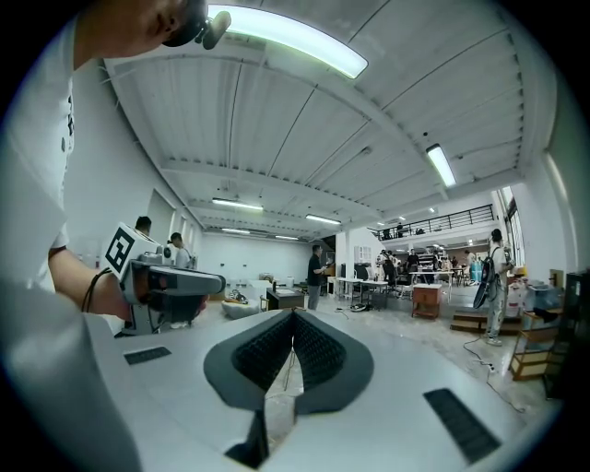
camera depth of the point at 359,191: 2.88 m
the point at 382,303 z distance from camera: 3.51 m
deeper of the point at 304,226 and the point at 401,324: the point at 304,226
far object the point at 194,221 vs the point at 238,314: the point at 194,221
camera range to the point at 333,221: 4.03 m
